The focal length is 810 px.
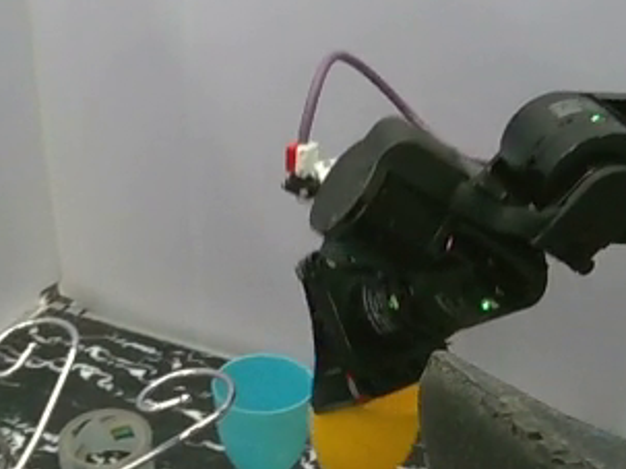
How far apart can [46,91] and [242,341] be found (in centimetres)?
40.7

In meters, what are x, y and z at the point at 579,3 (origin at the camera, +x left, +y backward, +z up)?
(-0.214, -0.709, 0.188)

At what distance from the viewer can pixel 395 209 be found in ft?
1.33

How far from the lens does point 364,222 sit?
405 millimetres

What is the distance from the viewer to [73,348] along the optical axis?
95.7 centimetres

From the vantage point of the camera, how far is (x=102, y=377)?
0.93 meters

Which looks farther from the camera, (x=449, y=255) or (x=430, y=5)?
(x=430, y=5)

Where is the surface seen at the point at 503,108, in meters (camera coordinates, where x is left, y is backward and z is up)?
(-0.168, -0.769, 0.113)

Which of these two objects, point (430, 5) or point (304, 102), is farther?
point (304, 102)

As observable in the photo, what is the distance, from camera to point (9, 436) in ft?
2.71

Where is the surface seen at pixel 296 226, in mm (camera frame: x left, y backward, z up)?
(21, -919, 9)

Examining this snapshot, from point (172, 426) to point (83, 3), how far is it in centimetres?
49.4

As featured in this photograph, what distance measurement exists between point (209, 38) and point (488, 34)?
289 millimetres

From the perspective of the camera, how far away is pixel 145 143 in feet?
3.17

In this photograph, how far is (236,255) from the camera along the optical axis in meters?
0.97

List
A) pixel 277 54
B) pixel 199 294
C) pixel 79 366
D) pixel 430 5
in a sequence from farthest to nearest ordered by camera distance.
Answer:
pixel 199 294 → pixel 79 366 → pixel 277 54 → pixel 430 5

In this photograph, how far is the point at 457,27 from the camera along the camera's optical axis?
0.76m

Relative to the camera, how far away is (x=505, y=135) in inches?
17.71

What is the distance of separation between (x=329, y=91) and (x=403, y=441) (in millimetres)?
384

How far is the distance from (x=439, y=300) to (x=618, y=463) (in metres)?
0.35

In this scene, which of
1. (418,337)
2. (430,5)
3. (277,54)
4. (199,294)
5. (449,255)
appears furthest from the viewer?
(199,294)

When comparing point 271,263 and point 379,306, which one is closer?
point 379,306

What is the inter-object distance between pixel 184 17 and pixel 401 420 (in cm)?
50.4
